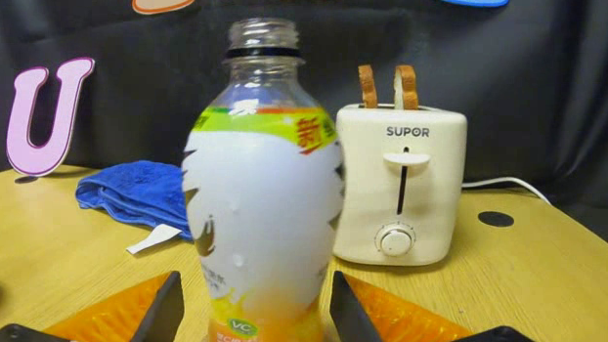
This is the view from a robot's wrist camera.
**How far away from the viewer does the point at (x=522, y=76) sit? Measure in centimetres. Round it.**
Roughly 41cm from the viewpoint.

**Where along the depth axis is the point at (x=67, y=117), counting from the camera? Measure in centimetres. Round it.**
Approximately 45cm.

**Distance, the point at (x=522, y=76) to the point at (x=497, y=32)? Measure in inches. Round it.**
Around 4in.

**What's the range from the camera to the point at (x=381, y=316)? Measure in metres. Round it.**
0.11m from the camera.

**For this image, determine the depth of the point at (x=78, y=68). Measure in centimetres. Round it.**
Approximately 44cm.

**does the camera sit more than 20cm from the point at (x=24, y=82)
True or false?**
True

